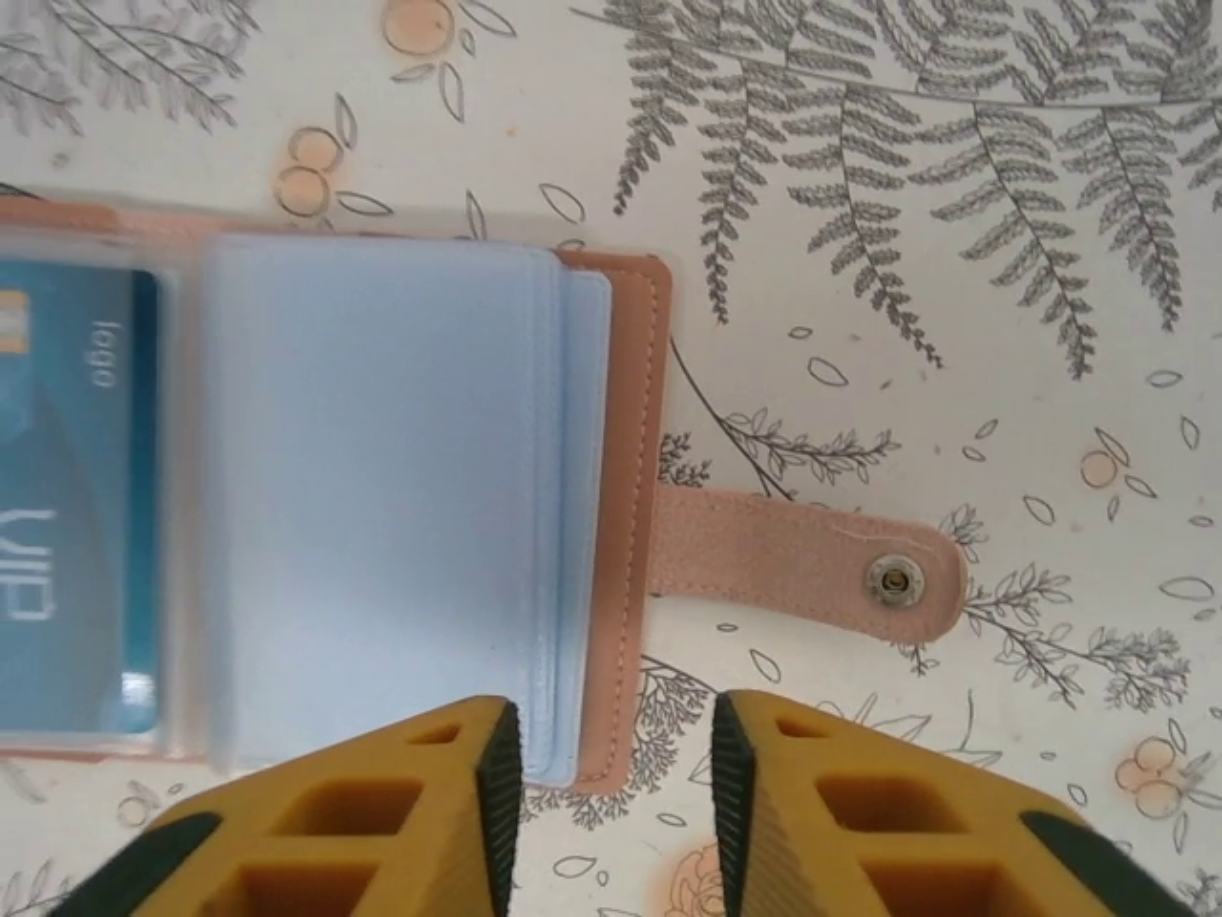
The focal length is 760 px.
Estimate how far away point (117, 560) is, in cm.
13.6
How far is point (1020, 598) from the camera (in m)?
0.151
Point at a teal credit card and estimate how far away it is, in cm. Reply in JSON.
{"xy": [79, 323], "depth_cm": 13.2}
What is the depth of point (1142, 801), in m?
0.157
